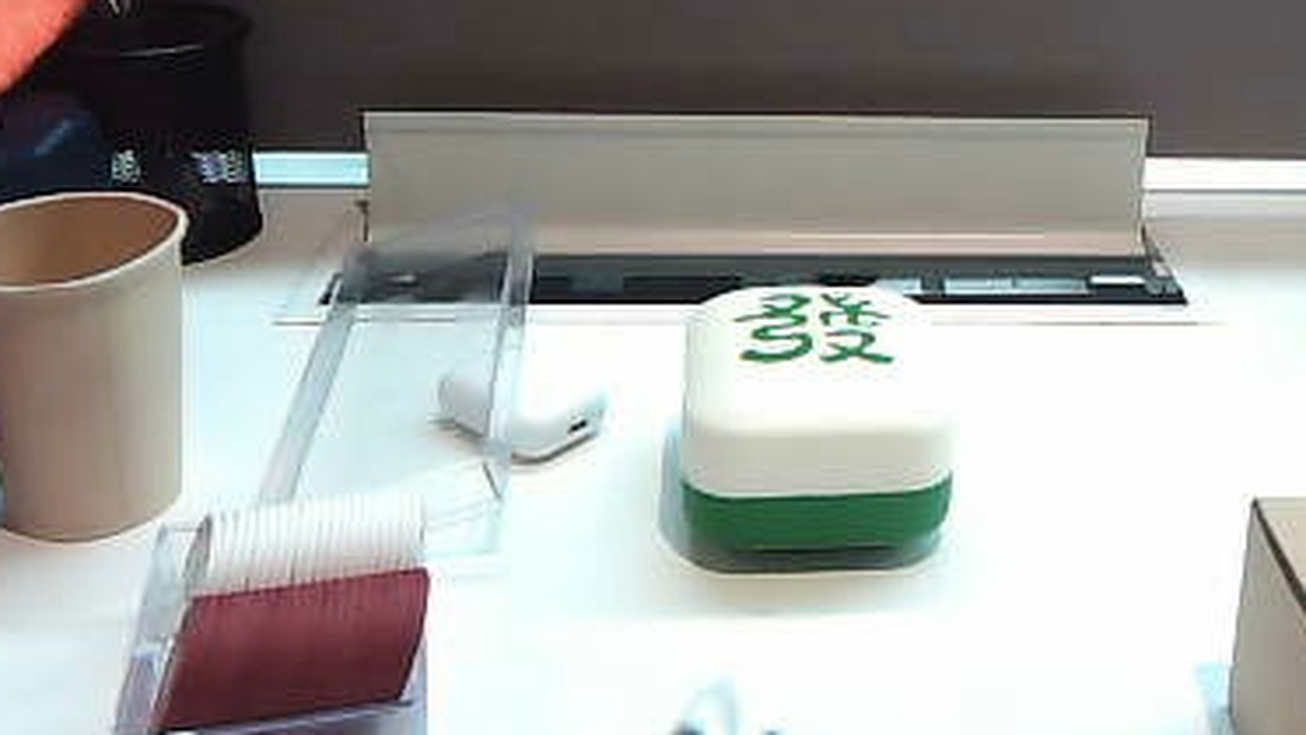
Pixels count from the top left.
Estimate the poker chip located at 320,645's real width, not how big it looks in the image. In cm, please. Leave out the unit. 3.2
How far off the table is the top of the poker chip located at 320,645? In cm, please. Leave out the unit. 3.7
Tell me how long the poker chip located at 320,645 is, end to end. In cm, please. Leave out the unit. 6.3
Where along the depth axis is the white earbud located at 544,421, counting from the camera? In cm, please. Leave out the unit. 54.9
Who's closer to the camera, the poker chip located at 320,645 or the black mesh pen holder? poker chip
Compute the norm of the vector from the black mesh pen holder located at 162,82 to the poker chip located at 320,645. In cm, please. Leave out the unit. 34.9
